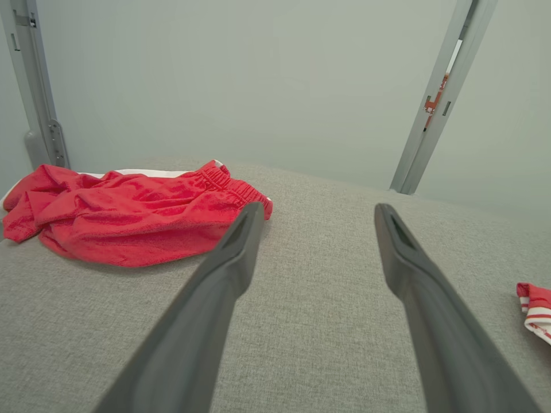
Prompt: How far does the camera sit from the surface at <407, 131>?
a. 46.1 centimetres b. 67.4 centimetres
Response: b.

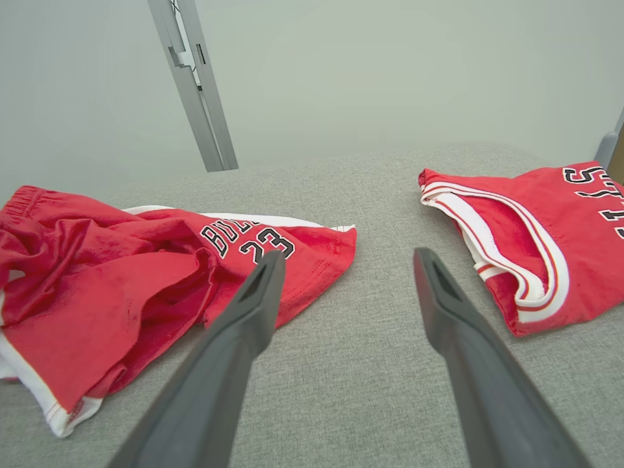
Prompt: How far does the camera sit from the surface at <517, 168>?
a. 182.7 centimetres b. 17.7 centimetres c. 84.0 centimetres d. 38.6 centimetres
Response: d.

